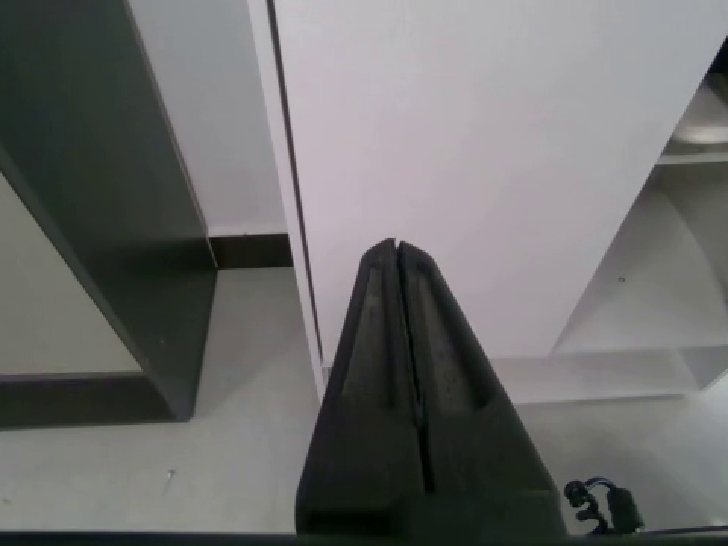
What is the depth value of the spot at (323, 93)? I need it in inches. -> The spot at (323, 93) is at a depth of 9.6 inches.
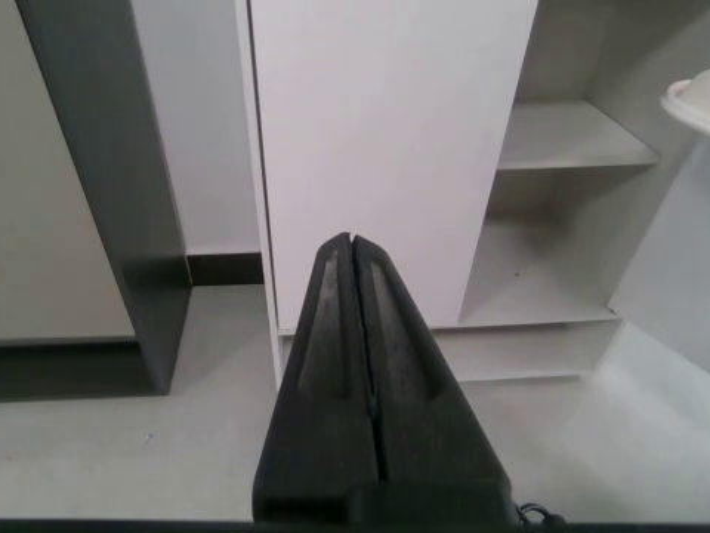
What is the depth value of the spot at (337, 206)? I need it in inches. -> The spot at (337, 206) is at a depth of 18.1 inches.
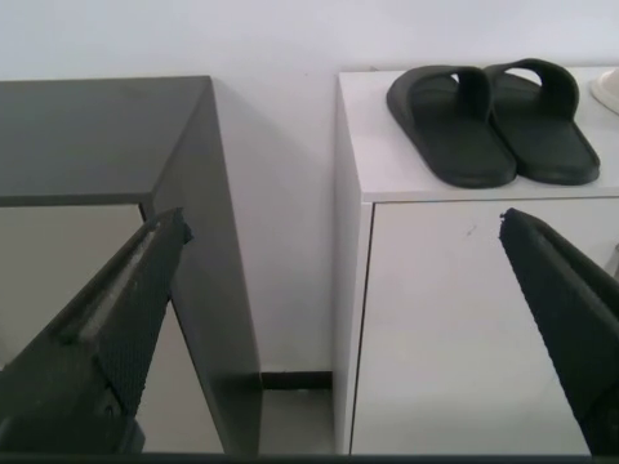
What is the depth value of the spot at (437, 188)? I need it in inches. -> The spot at (437, 188) is at a depth of 10.9 inches.
